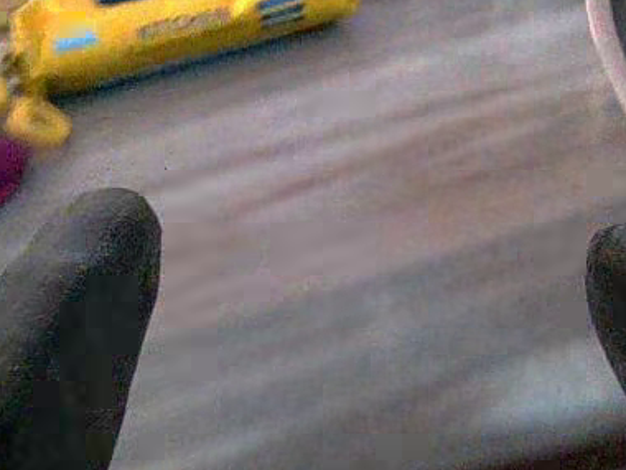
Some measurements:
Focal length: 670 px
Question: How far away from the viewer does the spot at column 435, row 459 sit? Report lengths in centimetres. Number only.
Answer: 18.2

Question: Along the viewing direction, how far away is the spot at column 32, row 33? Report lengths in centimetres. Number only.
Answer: 43.8

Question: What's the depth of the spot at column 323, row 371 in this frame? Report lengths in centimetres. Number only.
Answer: 20.6

